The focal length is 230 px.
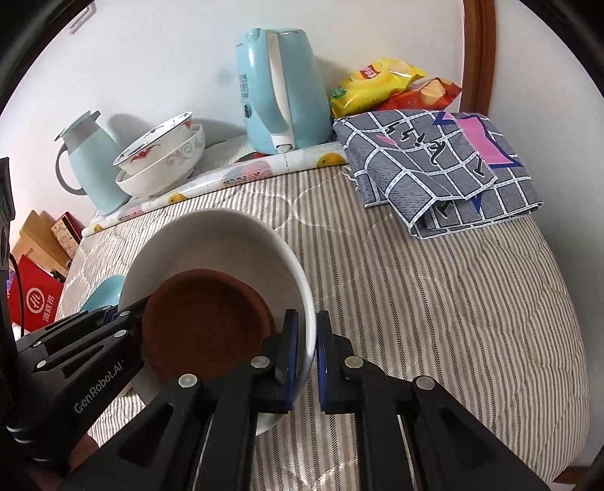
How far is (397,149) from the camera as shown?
23.6cm

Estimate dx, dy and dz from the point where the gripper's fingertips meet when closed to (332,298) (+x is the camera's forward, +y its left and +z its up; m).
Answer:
(0.082, -0.022, -0.001)

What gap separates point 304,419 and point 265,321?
112mm

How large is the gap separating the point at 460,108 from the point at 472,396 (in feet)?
1.932

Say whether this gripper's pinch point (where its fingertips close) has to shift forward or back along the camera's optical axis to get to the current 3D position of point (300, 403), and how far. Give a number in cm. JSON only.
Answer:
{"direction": "forward", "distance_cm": 3.4}

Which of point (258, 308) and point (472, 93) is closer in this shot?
point (258, 308)

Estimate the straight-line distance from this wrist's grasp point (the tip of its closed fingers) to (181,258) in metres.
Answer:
0.089

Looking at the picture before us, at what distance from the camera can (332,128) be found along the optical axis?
0.343m

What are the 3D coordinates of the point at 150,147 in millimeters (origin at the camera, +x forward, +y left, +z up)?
(269, 242, 170)

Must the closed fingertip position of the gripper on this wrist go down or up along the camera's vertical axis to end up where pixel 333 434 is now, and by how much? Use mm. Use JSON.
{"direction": "down", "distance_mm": 103}

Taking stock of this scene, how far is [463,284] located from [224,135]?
1.676ft

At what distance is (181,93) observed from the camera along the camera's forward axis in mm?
338

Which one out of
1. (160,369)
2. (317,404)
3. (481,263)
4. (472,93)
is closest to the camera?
(160,369)

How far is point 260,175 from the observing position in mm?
310

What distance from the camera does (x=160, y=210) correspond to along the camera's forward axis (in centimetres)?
34.0

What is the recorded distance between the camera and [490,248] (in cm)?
20.7

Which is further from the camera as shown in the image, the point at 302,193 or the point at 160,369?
the point at 302,193

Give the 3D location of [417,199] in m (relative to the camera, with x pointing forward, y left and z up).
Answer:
(0.190, -0.101, 0.052)

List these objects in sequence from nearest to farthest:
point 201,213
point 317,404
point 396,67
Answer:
point 201,213
point 317,404
point 396,67

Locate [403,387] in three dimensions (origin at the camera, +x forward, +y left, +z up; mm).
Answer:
(66, -33, -45)

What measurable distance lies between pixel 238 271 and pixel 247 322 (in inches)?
1.43

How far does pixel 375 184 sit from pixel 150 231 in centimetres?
34.3

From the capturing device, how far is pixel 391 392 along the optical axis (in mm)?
61

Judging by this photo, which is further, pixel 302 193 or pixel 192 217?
pixel 302 193

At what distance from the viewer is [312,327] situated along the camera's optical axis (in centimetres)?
9.0

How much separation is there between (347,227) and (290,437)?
8.51 inches

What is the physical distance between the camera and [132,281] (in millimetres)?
115
